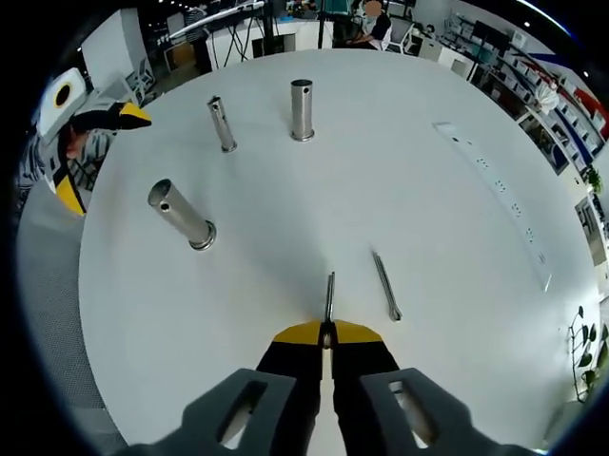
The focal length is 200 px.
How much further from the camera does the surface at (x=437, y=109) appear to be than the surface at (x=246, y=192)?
9.7 centimeters

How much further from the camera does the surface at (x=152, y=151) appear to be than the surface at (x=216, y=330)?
8.4 centimeters

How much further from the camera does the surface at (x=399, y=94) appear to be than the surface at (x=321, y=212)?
11.3 centimeters

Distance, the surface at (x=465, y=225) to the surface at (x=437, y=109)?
25.1 centimeters

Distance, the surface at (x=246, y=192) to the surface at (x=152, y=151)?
20.0 centimeters

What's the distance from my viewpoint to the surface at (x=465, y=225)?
16.4 centimeters

